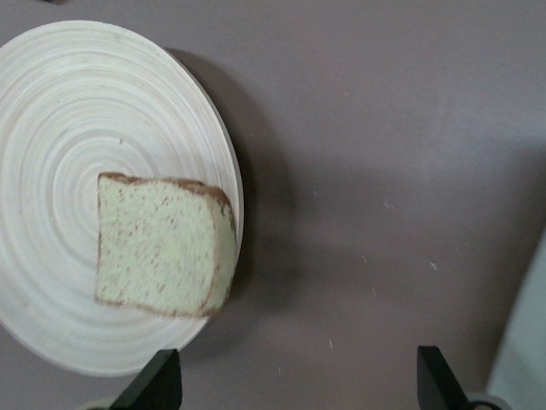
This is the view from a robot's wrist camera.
(1) left/right distance from the fingertips to the toast near column 161, row 243
(Unit: m) Positive means right.
Solution: -0.120
(2) Tell me the distance from the camera to the toast near column 161, row 243. (Unit: m)
Solution: 0.323
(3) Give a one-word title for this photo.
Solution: Bread
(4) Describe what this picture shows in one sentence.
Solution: A slice of bread sits on a pale round plate with a ringed pattern on a grey-brown surface, with two black gripper fingers at the bottom edge.
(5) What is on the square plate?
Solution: The plate is round; it holds bread.
